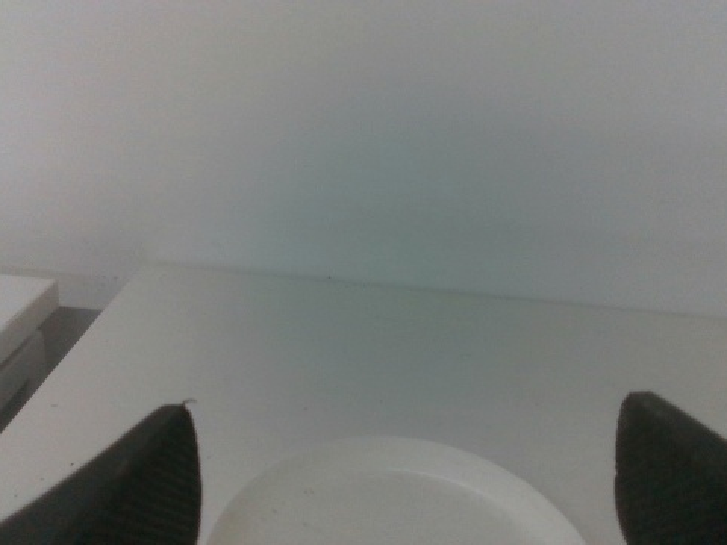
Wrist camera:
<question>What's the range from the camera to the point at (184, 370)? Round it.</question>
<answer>0.50 m.</answer>
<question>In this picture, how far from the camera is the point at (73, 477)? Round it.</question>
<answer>0.09 m.</answer>
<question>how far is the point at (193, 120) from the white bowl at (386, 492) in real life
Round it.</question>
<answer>0.37 m.</answer>
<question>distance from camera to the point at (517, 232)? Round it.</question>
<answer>0.63 m.</answer>
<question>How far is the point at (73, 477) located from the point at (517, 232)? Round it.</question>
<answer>0.57 m.</answer>
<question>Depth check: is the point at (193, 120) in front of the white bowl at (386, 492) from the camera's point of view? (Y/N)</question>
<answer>N.</answer>
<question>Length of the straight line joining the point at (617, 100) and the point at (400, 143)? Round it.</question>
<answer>0.19 m.</answer>
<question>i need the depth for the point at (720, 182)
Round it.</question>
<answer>0.61 m.</answer>
